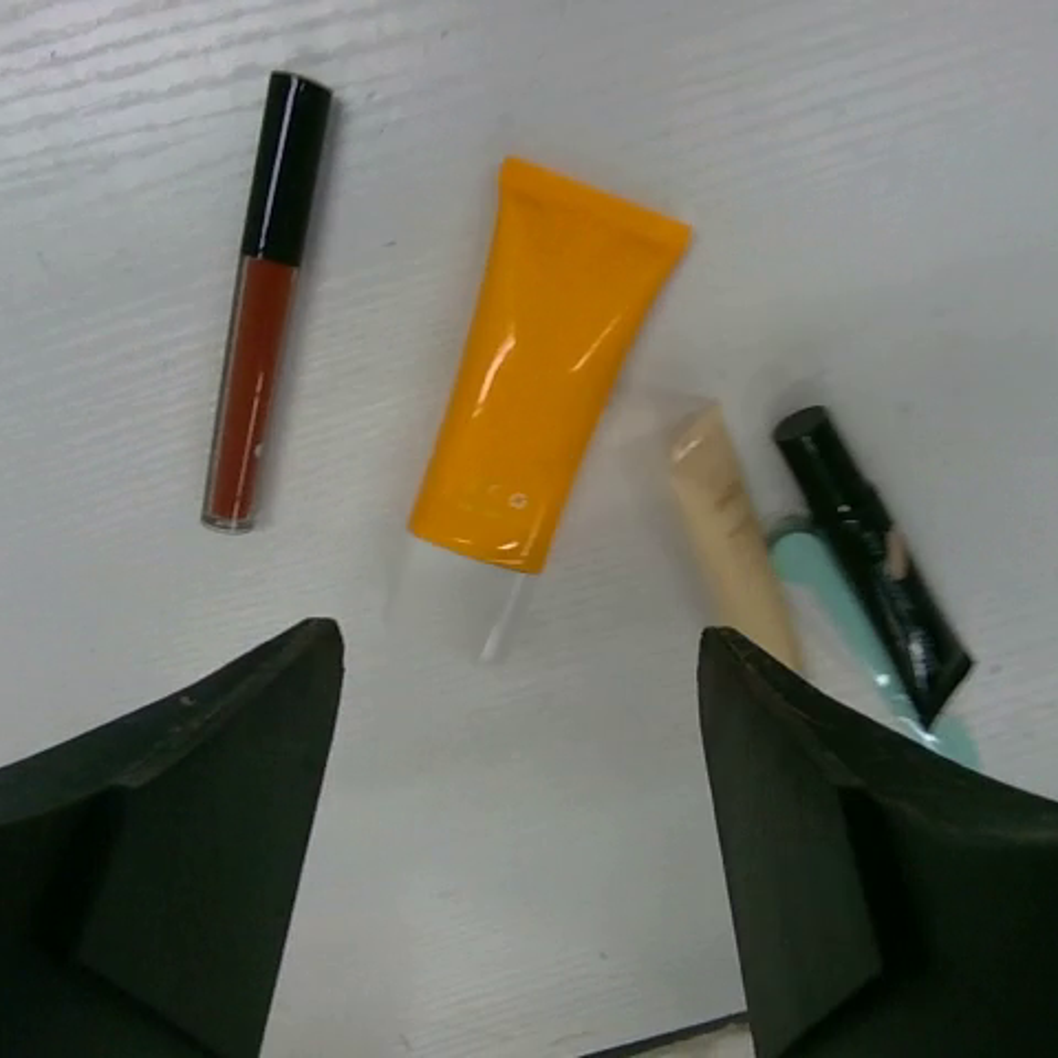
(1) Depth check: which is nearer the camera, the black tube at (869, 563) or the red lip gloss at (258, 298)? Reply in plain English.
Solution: Looks like the red lip gloss.
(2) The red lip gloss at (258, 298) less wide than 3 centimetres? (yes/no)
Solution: yes
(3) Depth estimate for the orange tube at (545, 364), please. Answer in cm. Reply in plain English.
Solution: About 20.1 centimetres.
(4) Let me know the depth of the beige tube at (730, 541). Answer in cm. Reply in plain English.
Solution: Close to 22.0 centimetres.
